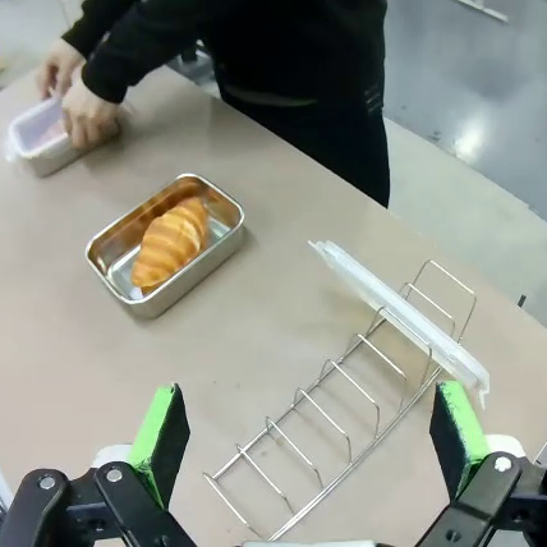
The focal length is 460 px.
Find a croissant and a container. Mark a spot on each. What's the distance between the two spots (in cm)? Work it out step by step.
Croissant: at (173, 240), depth ≈ 56.5 cm
Container: at (114, 249), depth ≈ 58.4 cm
Gap in the image plane ≈ 8.6 cm
Depth gap = 58.4 - 56.5 = 1.9 cm
Straight-line distance = sqrt(gap in the image plane^2 + depth gap^2) = sqrt(8.6^2 + 1.9^2) = 8.8 cm
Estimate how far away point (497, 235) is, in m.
1.670
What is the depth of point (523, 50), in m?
2.470
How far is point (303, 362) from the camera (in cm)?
50.4
